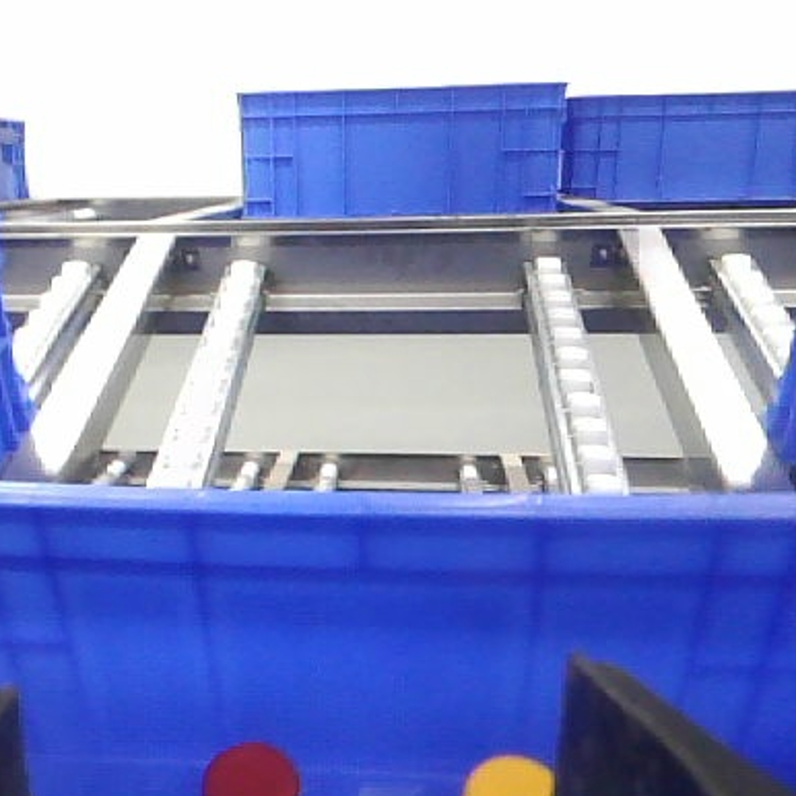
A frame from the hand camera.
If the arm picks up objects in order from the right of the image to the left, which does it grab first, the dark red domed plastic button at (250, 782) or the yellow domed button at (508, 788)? The yellow domed button
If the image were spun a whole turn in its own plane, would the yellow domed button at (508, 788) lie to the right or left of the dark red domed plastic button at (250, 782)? Right
